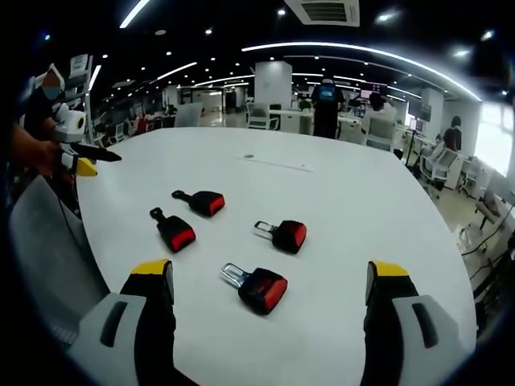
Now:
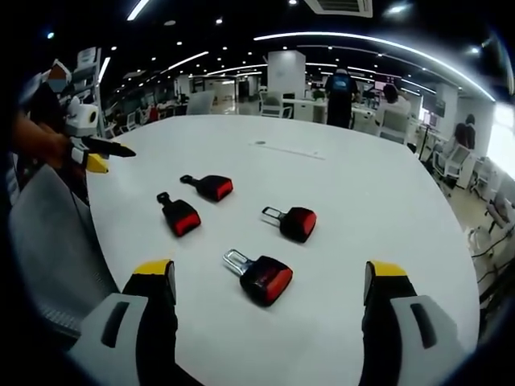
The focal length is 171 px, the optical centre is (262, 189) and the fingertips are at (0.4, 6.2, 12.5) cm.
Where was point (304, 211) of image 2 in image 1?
[295, 223]
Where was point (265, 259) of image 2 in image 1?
[260, 271]
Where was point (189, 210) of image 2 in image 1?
[183, 225]
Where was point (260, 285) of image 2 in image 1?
[257, 295]
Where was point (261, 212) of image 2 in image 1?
[254, 226]
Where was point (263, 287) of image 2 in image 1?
[261, 297]
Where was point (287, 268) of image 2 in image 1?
[282, 278]
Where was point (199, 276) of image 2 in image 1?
[198, 289]
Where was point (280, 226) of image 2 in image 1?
[272, 239]
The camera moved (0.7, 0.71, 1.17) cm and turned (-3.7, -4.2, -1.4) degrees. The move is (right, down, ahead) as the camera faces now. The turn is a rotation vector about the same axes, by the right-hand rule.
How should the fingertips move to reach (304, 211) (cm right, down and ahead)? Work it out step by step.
Same point in image 1: (295, 223)
Lens distortion: small
Without the rotation = (295, 223) rotated by (3.7, 4.2, 1.4) degrees = (307, 213)
Shift in x = 307 − 304 = 3 px, too small to triangulate
Depth by eye ≈ 26.6 cm
Right of the camera ≈ 6.8 cm
Down from the camera ≈ 3.4 cm
From the fingertips = (right, down, depth) − fingertips = (6.8, 3.4, 26.6) − (0.4, 6.2, 12.5) = (6.4, -2.8, 14.1) cm
Is that point where the fingertips would close? no
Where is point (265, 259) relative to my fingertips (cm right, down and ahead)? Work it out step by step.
Same point in image 1: (260, 271)
Lens distortion: small
Without the rotation = (260, 271) rotated by (3.7, 4.2, 1.4) degrees = (271, 258)
Shift in x = 271 − 265 = 6 px, too small to triangulate
Depth by eye ≈ 19.5 cm
Right of the camera ≈ 0.3 cm
Down from the camera ≈ 8.5 cm
From the fingertips = (right, down, depth) − fingertips = (0.3, 8.5, 19.5) − (0.4, 6.2, 12.5) = (-0.1, 2.3, 7.0) cm
Is that point where the fingertips would close? no
